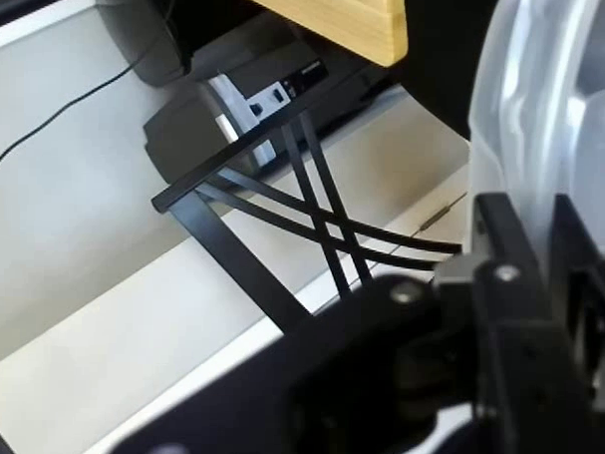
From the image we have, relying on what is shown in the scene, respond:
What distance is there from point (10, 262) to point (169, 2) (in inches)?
32.72

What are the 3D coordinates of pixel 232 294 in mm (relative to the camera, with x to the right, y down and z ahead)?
(-146, 144, 1620)

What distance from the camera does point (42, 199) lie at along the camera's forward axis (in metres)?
2.13

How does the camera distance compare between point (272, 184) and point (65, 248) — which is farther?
point (65, 248)

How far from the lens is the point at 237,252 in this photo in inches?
46.73

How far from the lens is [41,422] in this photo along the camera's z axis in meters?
1.51

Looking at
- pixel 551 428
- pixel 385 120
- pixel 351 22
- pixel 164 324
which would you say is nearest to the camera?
pixel 551 428

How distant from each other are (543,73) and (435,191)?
6.122 feet

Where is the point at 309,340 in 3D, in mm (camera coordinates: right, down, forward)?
(1, 17, 110)

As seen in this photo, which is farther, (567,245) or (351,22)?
(351,22)

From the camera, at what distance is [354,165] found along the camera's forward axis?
75.92 inches

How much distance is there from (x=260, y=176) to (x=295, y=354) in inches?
47.44

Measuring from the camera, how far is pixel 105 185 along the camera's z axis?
2.19m

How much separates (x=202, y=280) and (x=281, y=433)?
1.53 metres

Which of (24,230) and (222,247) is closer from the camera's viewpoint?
(222,247)

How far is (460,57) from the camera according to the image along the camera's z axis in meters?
1.00

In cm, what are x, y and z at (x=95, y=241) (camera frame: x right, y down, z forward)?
(-58.0, 3.9, 217.9)

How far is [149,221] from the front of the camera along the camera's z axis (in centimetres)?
222.9

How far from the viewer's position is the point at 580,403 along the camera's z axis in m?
0.09

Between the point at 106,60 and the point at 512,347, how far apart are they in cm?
222.8

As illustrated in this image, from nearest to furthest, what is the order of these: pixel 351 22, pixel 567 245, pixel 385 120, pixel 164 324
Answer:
pixel 567 245 → pixel 351 22 → pixel 164 324 → pixel 385 120

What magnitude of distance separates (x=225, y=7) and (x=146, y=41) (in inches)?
9.30

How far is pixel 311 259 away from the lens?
60.90 inches
